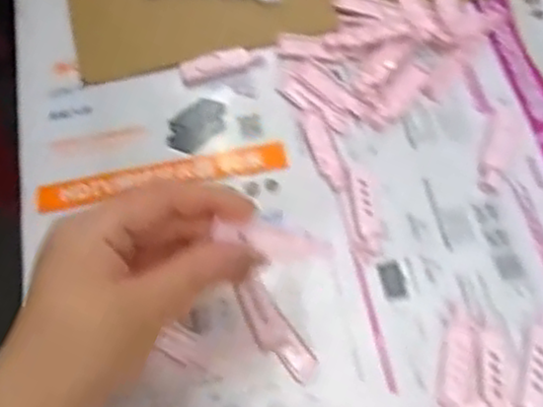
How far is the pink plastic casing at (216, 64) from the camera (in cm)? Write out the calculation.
Opposite edges: (179, 76), (254, 54)
True span ≈ 5.1 cm
Span in pixels = sqrt((254 - 179)^2 + (76 - 54)^2) = 78 px
Focal length ≈ 710 px
Depth = focal length * true span / span in pixels = 710 * 5.1 / 78 = 46.4 cm
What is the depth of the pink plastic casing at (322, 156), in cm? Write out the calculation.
Opposite edges: (311, 111), (338, 192)
True span ≈ 5.2 cm
Span in pixels = sqrt((338 - 311)^2 + (192 - 111)^2) = 85 px
Depth = focal length * true span / span in pixels = 710 * 5.2 / 85 = 43.4 cm
